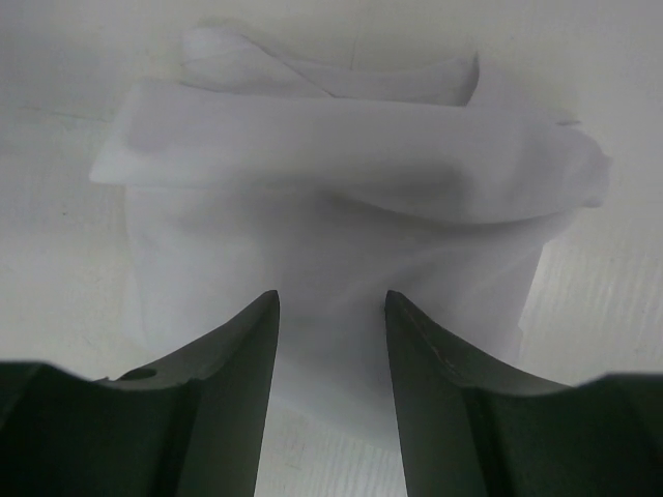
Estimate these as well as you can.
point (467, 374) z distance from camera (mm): 75
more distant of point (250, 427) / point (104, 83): point (104, 83)
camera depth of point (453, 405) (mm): 65
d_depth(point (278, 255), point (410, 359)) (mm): 76
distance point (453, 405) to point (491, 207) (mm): 105
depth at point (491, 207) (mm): 153
